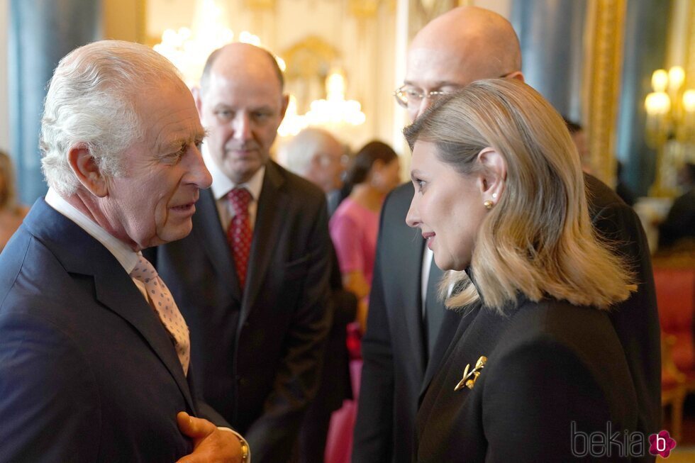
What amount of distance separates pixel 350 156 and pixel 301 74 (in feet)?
29.3

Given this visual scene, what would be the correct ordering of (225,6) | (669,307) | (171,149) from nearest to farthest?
1. (171,149)
2. (669,307)
3. (225,6)

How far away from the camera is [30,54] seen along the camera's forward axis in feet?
12.6

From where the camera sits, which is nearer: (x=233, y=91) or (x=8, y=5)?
(x=233, y=91)

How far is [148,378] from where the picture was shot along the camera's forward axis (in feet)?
4.43

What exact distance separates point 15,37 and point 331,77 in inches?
367

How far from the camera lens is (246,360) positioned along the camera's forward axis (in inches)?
85.0

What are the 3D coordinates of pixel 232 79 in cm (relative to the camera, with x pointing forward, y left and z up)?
(224, 37, 50)

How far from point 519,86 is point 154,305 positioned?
928 millimetres

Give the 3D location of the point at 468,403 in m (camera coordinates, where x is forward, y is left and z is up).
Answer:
(1.25, -0.22, -0.31)

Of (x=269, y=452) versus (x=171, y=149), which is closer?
(x=171, y=149)

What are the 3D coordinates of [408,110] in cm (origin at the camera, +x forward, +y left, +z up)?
(204, -18, 36)

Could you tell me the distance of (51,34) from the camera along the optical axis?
3.82 m

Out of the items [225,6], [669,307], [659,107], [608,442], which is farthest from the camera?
[225,6]

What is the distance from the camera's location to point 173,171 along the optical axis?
145 centimetres

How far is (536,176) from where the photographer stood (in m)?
1.28

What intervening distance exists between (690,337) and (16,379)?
5.51 meters

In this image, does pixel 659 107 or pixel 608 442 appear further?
pixel 659 107

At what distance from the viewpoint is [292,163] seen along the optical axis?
15.9ft

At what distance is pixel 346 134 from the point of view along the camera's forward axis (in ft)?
47.2

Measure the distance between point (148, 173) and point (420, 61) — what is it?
3.01 ft

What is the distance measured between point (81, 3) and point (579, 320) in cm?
356

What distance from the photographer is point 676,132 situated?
28.9 feet
